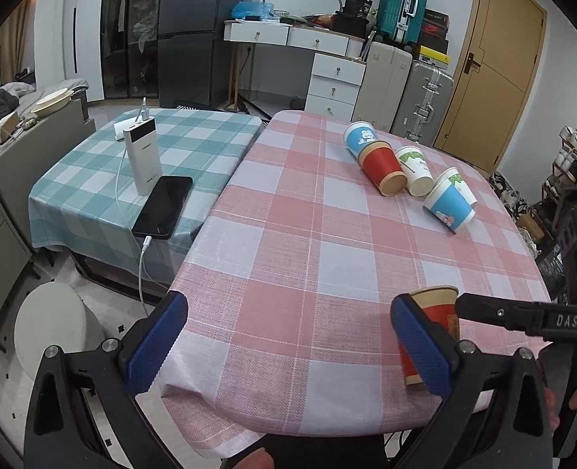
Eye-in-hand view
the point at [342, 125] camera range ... 61.5 centimeters.
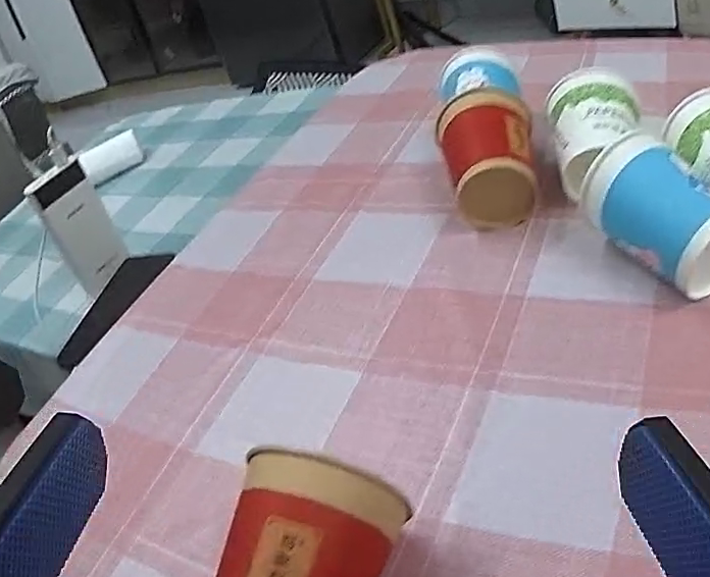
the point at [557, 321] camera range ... 34.0 centimeters.
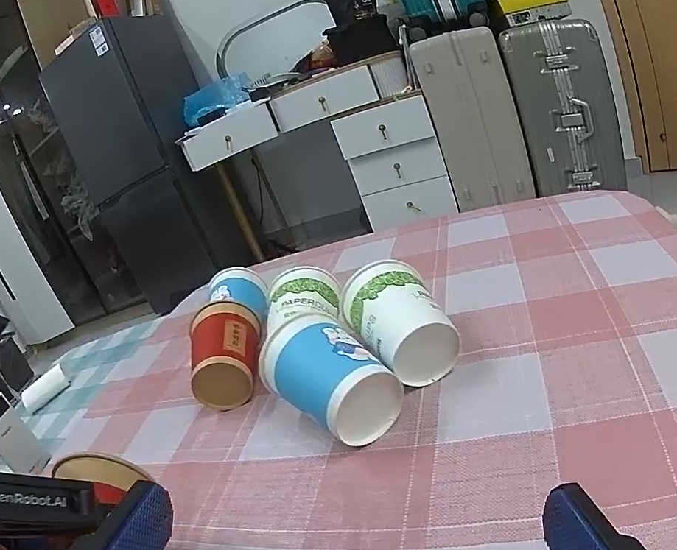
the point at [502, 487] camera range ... 21.2 centimeters.
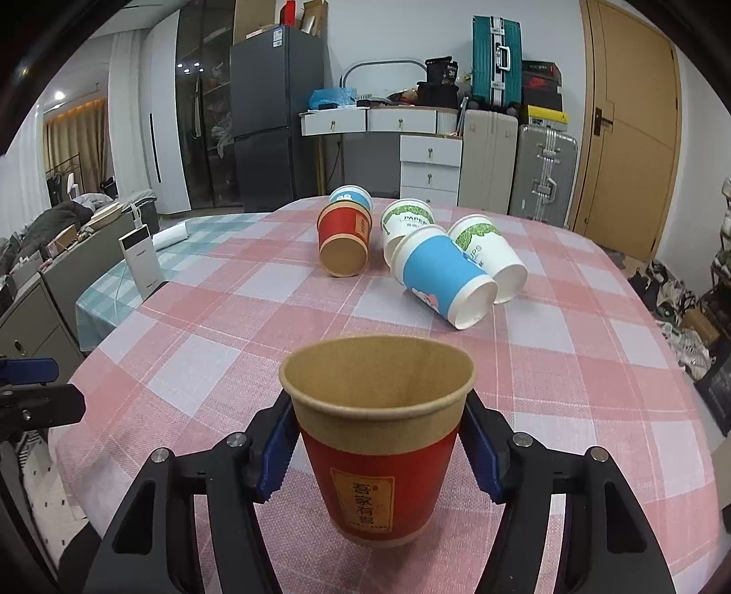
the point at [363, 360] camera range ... 13.2 centimeters.
